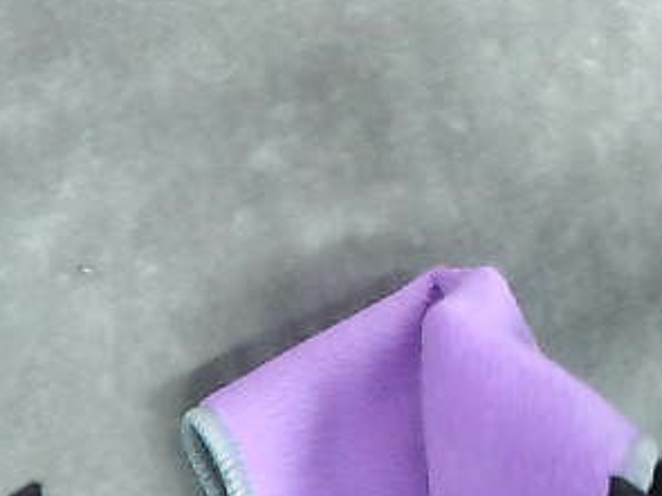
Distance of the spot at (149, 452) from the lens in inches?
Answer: 11.2 inches
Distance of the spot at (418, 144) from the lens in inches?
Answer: 13.7 inches
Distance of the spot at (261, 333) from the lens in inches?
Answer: 12.1 inches
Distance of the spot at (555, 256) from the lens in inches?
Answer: 14.4 inches
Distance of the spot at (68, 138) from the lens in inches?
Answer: 11.4 inches
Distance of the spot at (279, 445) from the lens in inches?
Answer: 10.9 inches
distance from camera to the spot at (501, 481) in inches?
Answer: 10.0 inches
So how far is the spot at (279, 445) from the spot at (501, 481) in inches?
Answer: 2.4 inches
